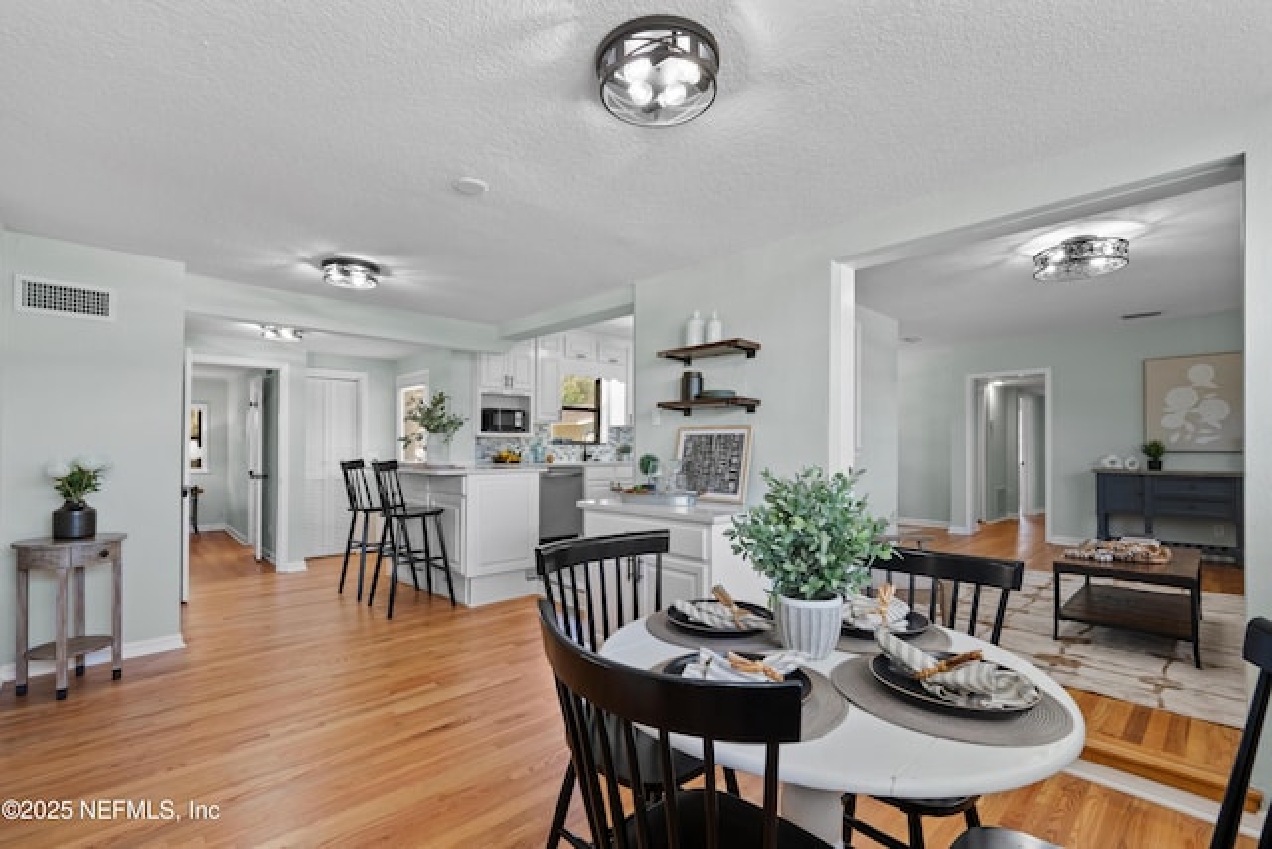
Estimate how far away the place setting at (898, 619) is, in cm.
149.4
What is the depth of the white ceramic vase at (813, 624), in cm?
129.5
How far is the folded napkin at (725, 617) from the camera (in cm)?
153.9
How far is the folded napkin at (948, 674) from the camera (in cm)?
110.4
